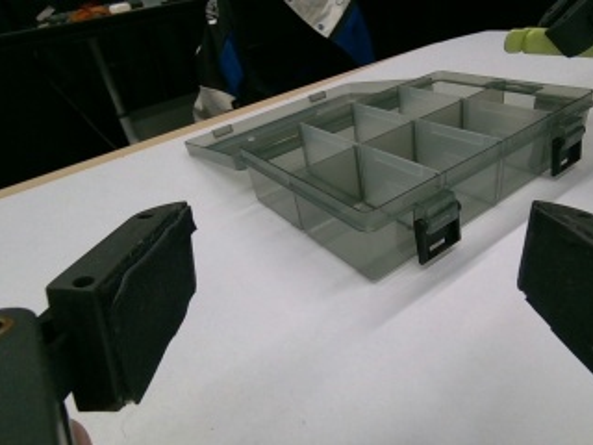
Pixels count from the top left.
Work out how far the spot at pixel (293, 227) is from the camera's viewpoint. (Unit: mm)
253 millimetres

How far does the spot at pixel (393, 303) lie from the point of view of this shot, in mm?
182 millimetres

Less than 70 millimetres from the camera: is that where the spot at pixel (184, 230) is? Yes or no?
no

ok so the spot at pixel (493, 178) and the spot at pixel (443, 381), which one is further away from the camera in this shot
the spot at pixel (493, 178)

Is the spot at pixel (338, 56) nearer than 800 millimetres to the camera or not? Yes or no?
no

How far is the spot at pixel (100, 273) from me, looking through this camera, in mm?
67 millimetres

